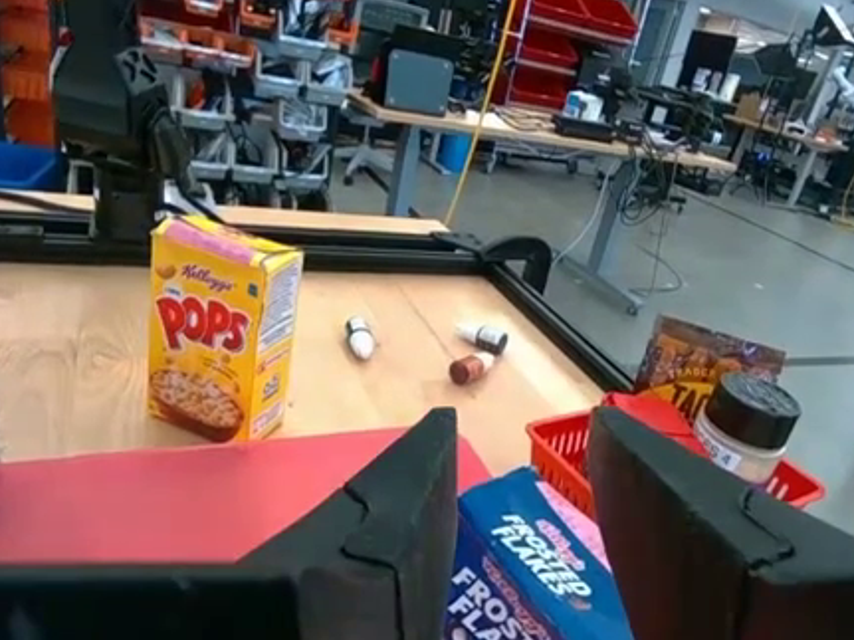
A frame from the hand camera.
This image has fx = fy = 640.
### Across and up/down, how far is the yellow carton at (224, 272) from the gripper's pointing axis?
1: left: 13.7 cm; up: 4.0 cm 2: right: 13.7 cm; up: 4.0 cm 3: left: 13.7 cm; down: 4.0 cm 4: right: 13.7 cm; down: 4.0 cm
3

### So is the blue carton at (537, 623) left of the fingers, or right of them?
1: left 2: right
2

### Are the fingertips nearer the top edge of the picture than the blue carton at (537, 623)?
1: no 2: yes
2

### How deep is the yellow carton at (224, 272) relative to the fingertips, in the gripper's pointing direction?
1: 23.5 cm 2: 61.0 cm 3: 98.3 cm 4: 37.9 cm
1

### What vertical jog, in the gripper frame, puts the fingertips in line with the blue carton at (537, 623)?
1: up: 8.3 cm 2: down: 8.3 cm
2

